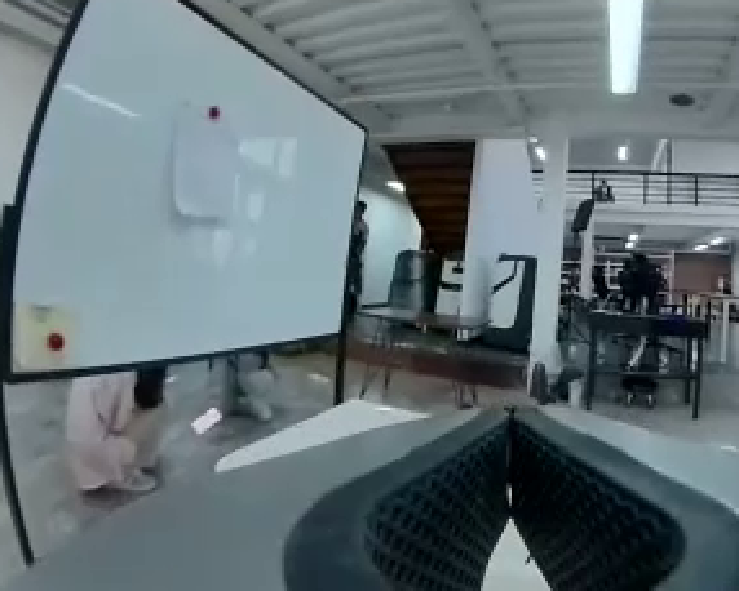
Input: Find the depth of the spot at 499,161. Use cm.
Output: 452
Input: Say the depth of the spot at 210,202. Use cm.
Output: 110
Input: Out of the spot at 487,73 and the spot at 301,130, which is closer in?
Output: spot at 301,130
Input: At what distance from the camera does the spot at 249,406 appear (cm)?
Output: 291
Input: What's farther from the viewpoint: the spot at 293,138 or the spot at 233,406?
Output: spot at 233,406
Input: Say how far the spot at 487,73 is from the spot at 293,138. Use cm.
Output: 224
